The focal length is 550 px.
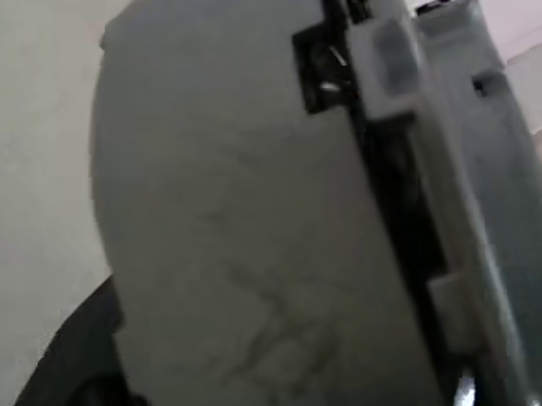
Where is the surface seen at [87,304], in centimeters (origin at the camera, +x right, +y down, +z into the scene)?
(-2.4, 1.3, 7.7)

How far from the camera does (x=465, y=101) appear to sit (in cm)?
6.6

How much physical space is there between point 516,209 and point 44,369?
59mm

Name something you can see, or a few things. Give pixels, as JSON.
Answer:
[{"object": "lid", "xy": [468, 223]}]

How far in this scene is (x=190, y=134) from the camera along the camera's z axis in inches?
2.42

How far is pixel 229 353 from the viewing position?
0.196 feet

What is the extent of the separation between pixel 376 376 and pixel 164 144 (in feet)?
0.112

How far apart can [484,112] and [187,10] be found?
38 mm

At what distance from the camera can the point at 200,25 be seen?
65 millimetres

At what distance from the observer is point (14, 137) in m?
0.247

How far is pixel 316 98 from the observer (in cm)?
6.0

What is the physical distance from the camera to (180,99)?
6.2cm

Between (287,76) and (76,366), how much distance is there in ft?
0.138

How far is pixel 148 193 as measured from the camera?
0.062 meters

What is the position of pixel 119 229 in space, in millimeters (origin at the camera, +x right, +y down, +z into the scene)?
(-16, 3, 63)
